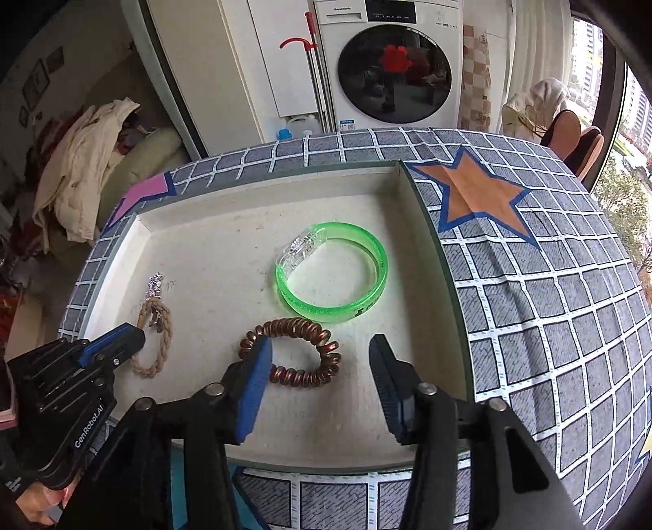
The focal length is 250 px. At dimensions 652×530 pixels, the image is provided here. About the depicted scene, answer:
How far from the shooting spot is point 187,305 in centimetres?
18.0

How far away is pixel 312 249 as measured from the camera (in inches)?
7.33

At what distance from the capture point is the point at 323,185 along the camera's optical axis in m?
0.21

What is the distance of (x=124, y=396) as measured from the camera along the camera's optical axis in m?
0.14

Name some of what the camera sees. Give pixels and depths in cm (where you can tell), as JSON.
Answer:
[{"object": "brown spiral hair tie", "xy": [297, 350]}, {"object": "shallow white tray", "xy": [212, 216], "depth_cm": 23.4}, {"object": "green translucent bangle", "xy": [333, 274]}]

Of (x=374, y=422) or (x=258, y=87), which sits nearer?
(x=374, y=422)

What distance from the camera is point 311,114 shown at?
102.9 centimetres

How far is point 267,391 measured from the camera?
13.7cm

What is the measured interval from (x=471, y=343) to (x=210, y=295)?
7.40 inches

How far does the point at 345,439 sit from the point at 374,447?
17 mm

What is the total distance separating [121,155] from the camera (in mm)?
682

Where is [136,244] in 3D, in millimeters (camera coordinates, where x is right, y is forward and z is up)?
(-207, 227, 39)

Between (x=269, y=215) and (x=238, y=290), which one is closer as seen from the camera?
(x=238, y=290)

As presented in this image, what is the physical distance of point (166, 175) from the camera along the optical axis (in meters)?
0.33

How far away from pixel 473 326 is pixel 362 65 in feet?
3.56

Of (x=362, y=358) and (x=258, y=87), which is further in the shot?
(x=258, y=87)

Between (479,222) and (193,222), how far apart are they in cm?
27.6

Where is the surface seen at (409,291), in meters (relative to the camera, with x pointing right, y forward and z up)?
(0.059, 0.158, -0.009)
